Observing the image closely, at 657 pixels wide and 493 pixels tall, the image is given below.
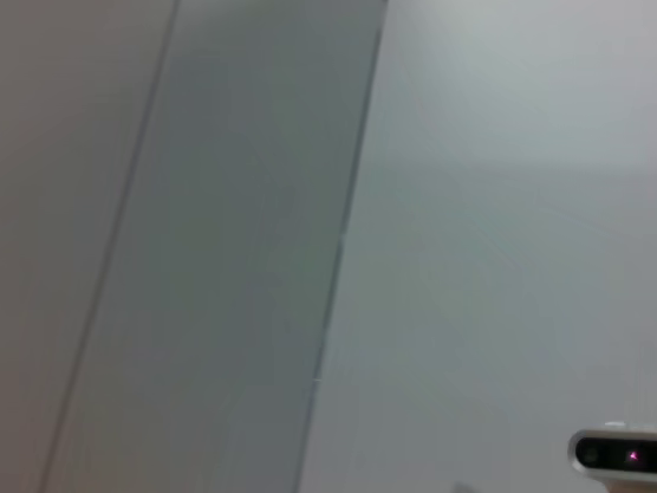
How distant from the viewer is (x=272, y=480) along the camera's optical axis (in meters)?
0.794

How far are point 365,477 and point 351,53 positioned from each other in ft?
1.692

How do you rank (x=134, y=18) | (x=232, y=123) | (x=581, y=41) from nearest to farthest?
(x=134, y=18)
(x=232, y=123)
(x=581, y=41)

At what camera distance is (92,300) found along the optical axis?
53.5 cm

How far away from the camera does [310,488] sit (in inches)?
33.24

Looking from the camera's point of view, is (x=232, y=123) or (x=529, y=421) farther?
(x=529, y=421)

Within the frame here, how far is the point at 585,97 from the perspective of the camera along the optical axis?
2.858 ft

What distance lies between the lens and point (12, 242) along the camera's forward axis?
46.9cm

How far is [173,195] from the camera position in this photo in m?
0.614

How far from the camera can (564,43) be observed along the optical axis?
902 mm

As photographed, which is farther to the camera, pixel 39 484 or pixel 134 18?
pixel 134 18

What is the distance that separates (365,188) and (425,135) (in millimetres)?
102

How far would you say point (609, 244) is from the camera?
31.97 inches

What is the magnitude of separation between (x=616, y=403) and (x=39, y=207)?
0.597 metres

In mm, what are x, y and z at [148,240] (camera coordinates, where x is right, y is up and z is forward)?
(-148, 5, 588)

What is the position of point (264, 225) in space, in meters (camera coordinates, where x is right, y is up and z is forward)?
(-0.067, 0.022, 0.747)

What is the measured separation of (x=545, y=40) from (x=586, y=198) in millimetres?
216

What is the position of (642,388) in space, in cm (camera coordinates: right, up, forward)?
(32.4, -14.7, 75.8)

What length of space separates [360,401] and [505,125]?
38.0 cm

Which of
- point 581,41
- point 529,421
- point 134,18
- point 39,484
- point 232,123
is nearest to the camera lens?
point 39,484

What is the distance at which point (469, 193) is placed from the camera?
886 millimetres

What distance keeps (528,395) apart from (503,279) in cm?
13.4
